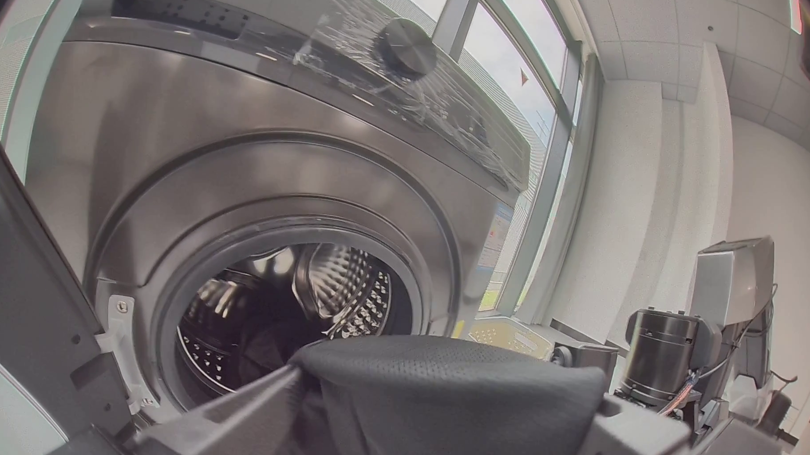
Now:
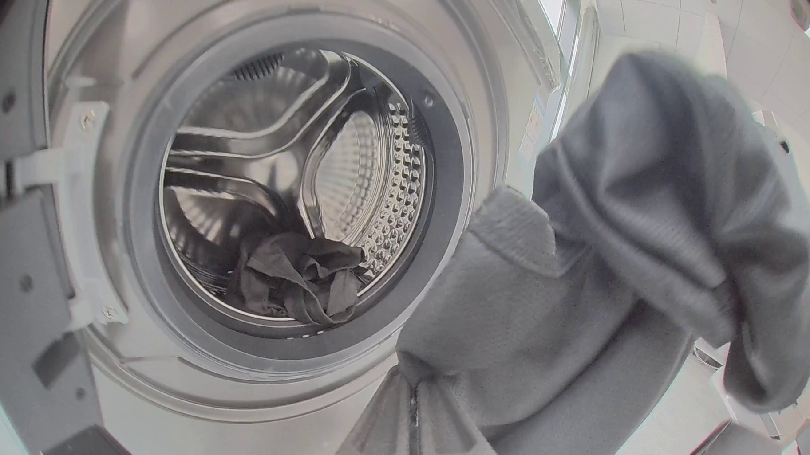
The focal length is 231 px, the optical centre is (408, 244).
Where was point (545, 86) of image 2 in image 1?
[507, 194]
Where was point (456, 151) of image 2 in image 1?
[402, 287]
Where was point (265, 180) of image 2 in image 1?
[263, 269]
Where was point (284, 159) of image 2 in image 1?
[283, 254]
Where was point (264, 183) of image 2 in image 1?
[262, 273]
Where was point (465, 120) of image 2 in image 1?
[407, 266]
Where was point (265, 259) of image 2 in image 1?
[258, 350]
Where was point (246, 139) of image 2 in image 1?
hidden
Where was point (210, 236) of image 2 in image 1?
[218, 312]
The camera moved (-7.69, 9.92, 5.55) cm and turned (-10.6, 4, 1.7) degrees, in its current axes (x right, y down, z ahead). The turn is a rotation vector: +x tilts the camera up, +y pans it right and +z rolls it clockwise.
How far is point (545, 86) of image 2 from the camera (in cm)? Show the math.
Same point in image 1: (507, 194)
Lens distortion: too large to triangulate
Depth by eye ≈ 28.1 cm
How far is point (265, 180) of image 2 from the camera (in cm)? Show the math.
Same point in image 1: (263, 269)
Lens distortion: too large to triangulate
Depth by eye ≈ 34.8 cm
